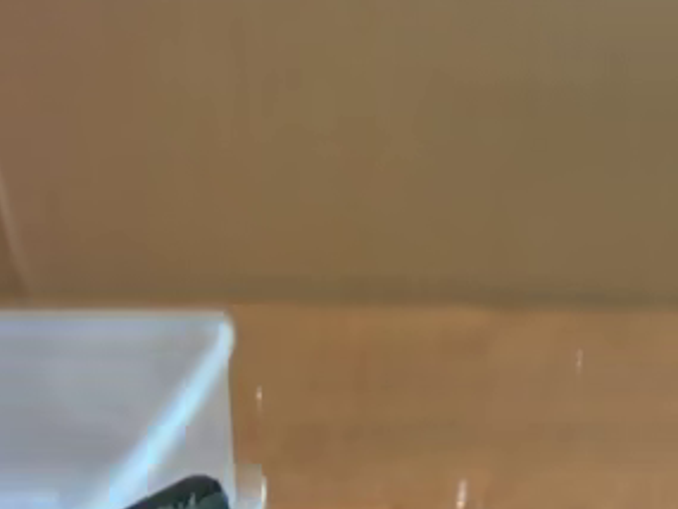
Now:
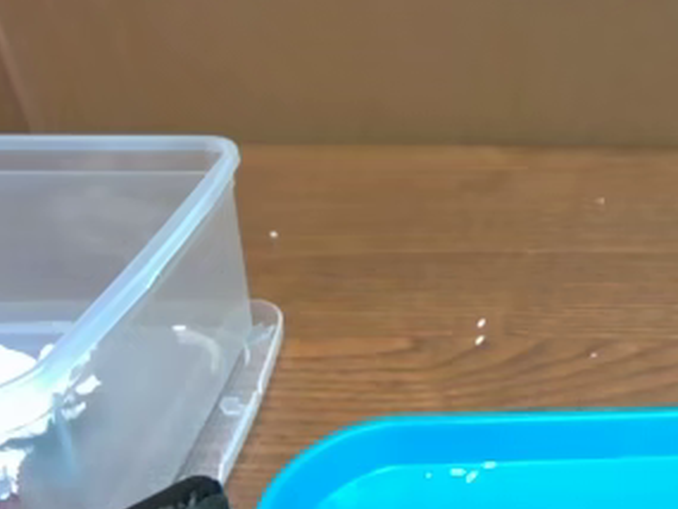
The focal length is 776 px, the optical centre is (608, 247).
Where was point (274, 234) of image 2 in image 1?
[259, 395]
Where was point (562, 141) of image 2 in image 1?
[542, 301]
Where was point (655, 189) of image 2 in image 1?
[631, 348]
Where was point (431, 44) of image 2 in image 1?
[419, 211]
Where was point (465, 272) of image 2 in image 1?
[446, 437]
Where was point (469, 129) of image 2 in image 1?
[453, 290]
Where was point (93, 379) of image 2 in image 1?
out of view
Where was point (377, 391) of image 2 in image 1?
out of view
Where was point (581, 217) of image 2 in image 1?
[560, 379]
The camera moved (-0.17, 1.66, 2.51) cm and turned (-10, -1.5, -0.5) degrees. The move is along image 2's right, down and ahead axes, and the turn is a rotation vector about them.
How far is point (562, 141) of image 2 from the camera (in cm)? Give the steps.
Match in image 1: (542, 301)
Lens distortion: small
Corrected for the turn = (542, 301) rotated by (10, 1.5, 0.5) degrees = (562, 165)
Parallax in y = 165 - 141 = 24 px
Pixels from centre = 165 - 247 = -82 px
Depth = (focal length × move down - pixels from centre × move ahead) / parallax = (776 × 1.66 - (-82) × 2.51) / 24 = (1288.16 - (-205.82)) / 24 = 1493.98 / 24 = 62.2 cm
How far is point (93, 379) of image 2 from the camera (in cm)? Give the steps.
Match in image 1: out of view, so can't triangulate
Depth ≈ 23.1 cm
